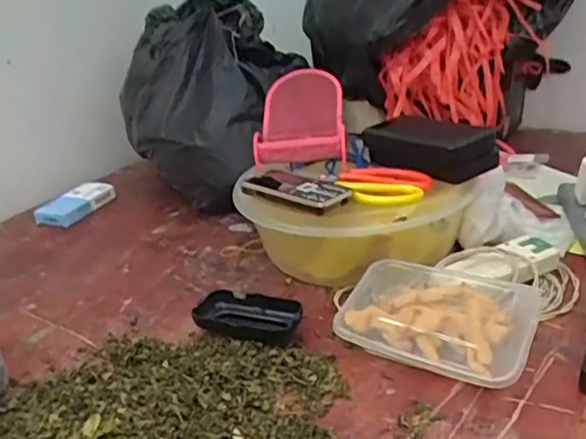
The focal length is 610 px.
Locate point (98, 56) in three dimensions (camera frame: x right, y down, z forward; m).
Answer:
(-0.559, -0.469, 1.746)

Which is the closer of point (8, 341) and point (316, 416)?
point (316, 416)

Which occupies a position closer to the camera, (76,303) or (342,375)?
(342,375)

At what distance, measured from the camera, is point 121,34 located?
5.557ft

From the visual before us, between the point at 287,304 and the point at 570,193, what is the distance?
39.5 cm

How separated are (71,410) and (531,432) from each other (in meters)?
0.345

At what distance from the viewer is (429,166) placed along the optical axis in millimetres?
694

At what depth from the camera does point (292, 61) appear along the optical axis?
94.2cm

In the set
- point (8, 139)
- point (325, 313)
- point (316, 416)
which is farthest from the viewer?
point (8, 139)

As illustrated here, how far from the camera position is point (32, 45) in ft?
5.697

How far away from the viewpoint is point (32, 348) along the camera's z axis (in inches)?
24.27

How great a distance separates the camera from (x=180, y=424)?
17.54 inches

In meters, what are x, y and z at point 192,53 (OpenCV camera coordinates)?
(-0.156, -0.257, 0.935)

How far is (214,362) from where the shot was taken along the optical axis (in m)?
0.549

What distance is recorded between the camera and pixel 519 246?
656 millimetres

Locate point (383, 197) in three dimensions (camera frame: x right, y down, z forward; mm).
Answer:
(94, -23, 628)

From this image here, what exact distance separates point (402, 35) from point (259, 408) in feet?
2.063

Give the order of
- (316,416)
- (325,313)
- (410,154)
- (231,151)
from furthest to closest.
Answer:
(231,151)
(410,154)
(325,313)
(316,416)

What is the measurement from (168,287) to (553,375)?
41.7 centimetres

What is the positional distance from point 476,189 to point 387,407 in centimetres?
27.9

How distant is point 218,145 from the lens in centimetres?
83.0

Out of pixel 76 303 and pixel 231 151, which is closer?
pixel 76 303

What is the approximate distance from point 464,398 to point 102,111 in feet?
4.996
